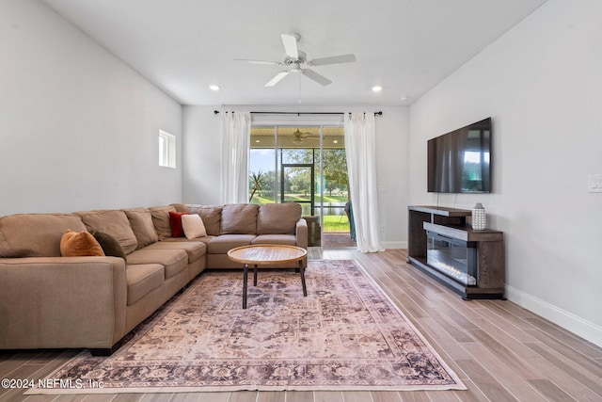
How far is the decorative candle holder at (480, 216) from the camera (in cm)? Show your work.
Edges: (479, 202), (479, 230)
Actual span ≈ 28.8 cm
Span in pixels = 230 − 202 = 28 px
Focal length ≈ 290 px
Distance = focal length × actual span / span in pixels = 290 × 28.8 / 28 = 298.3 cm
